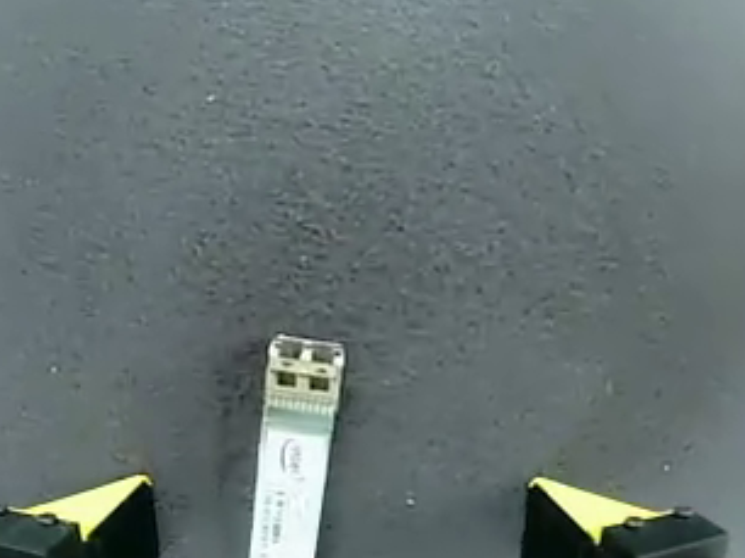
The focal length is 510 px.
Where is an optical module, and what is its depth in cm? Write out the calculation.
Pixel: (293, 493)
Edge pixels: (260, 461), (327, 471)
Span in pixels = sqrt((327 - 260)^2 + (471 - 461)^2) = 68 px
True span: about 1.3 cm
Distance = focal length * true span / span in pixels = 510 * 1.3 / 68 = 9.8 cm
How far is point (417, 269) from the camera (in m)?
0.10
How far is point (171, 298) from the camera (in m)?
0.10
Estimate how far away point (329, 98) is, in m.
0.10
